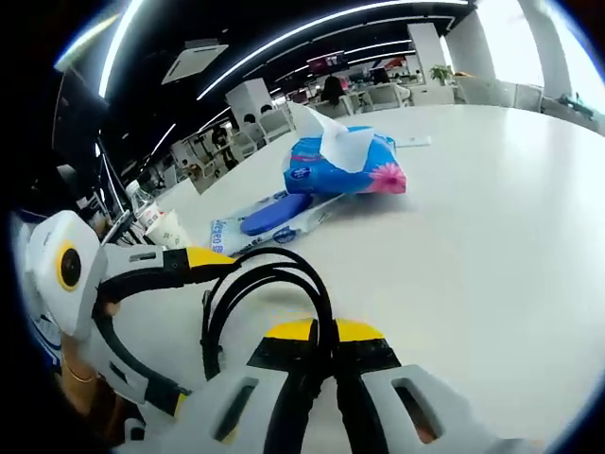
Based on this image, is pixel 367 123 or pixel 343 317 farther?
pixel 367 123

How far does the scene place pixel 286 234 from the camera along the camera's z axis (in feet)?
0.743

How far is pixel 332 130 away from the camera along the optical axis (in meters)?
0.206

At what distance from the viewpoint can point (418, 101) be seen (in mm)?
2094

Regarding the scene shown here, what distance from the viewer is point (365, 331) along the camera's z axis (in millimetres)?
90

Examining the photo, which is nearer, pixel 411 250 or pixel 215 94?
pixel 411 250

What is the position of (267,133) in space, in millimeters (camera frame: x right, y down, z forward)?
(-789, -1455, 2695)

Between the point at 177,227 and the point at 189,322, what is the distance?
184 mm

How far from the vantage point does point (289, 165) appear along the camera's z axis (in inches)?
8.80

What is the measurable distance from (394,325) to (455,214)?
13.4 cm

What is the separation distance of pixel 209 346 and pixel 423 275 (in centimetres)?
19.0

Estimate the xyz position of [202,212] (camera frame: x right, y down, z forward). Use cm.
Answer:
(-30.7, -4.7, 46.1)

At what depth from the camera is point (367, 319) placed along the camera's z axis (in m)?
0.131

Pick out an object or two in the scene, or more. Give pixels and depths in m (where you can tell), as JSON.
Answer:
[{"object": "blue tissue pack", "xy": [345, 166], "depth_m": 0.201}, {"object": "cable", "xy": [317, 284]}, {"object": "paper cup", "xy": [170, 229], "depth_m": 0.273}]

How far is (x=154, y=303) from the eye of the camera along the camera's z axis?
0.748ft

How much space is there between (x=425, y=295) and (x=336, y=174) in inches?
5.74

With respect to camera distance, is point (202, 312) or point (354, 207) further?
point (354, 207)

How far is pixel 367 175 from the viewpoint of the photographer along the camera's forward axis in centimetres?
19.6
